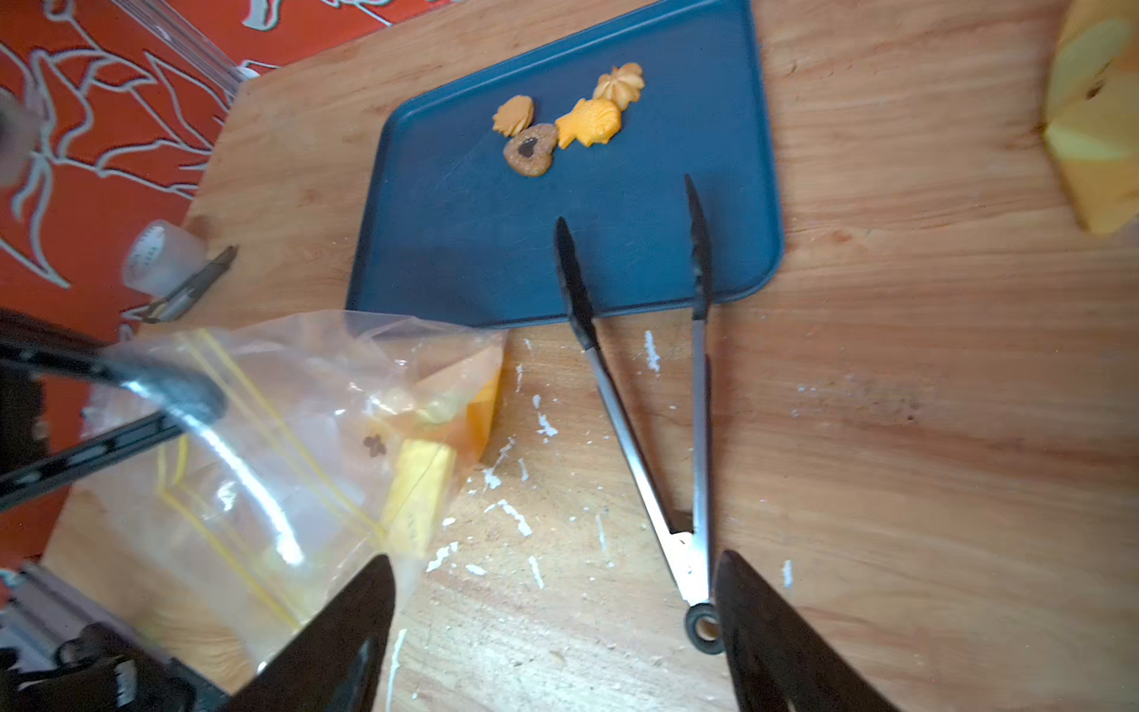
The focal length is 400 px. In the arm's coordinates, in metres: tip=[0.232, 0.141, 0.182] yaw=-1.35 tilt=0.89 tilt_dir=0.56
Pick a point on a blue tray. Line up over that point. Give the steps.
Blue tray: pixel (457, 233)
Spot straight below the gripper: (660, 536)
Offset right in the image ≈ -0.170 m
Offset up in the image ≈ 0.240 m
Image right, in the arm's axes = (cos(yaw), sin(yaw)) = (cos(-1.35), sin(-1.35)) = (0.219, -0.976)
Image up, in the arm's axes = (-sin(yaw), cos(yaw)) = (0.976, 0.219)
Move = offset right × image right + offset up × image up = -0.170 × (0.219, -0.976) + 0.240 × (0.976, 0.219) = (0.197, 0.218) m
Goal = tip + move = (0.232, 0.141) + (0.197, 0.218) = (0.429, 0.359) m
Length of the move = √(0.197² + 0.218²) = 0.294 m
Lined up already (within 0.02 m)? 0.294 ≥ 0.02, so no
